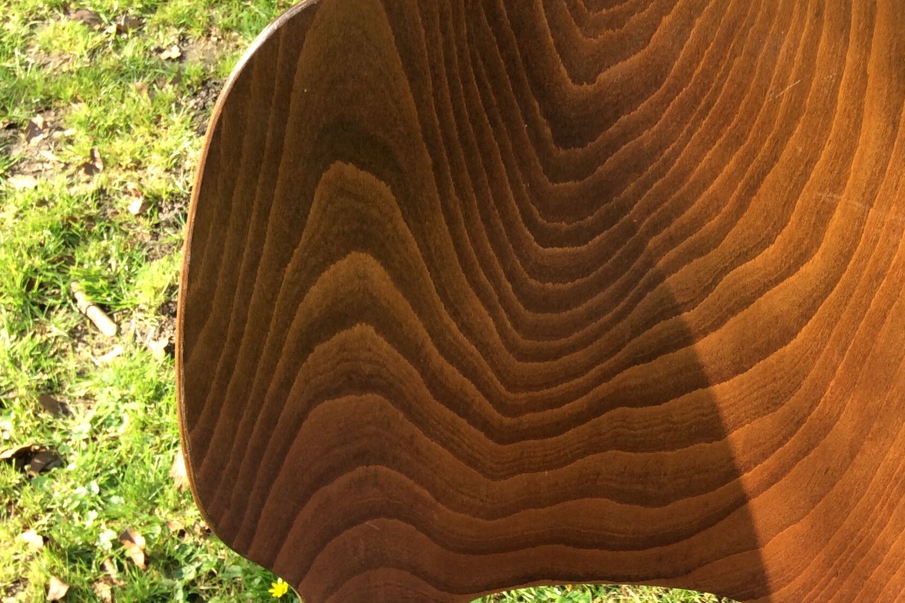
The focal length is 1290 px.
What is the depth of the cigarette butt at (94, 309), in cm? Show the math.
Endpoints: (70, 285), (116, 335)
Physical size ≈ 7.6 cm
Size in the image = √((116 - 70)² + (335 - 285)²) = 68 px
Depth = focal length · physical size / size in the image = 1290 · 7.6 / 68 = 144.2 cm
